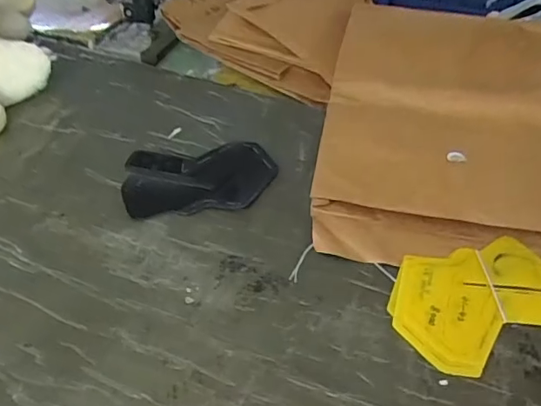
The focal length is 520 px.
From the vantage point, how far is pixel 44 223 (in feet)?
1.925

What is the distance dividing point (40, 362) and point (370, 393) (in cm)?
29.5

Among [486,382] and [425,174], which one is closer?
[486,382]

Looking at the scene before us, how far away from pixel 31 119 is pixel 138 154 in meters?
0.178

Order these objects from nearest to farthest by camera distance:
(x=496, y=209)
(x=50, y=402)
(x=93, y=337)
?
1. (x=50, y=402)
2. (x=93, y=337)
3. (x=496, y=209)

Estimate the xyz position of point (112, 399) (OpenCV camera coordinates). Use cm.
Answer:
(-13.5, 16.8, 43.6)

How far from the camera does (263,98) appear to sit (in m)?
0.788

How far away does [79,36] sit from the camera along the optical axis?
0.880 meters

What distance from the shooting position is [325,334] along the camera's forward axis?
1.617ft

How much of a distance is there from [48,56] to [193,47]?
8.78 inches

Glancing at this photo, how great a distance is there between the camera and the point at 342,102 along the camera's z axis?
72.7 cm

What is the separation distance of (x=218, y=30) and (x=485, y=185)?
482mm

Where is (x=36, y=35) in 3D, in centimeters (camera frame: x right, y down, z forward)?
(-37.6, -27.0, 84.6)

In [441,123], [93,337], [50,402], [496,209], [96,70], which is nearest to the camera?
[50,402]

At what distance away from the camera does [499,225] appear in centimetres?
58.6

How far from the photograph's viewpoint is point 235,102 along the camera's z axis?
76.9cm

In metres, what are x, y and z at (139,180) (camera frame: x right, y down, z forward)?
(-0.159, -0.027, 0.631)

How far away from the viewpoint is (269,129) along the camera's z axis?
2.405 ft

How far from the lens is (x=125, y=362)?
0.465 meters

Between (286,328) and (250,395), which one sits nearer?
(250,395)

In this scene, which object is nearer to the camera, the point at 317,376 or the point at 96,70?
the point at 317,376

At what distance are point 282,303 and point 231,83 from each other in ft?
1.513

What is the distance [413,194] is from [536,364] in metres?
0.222
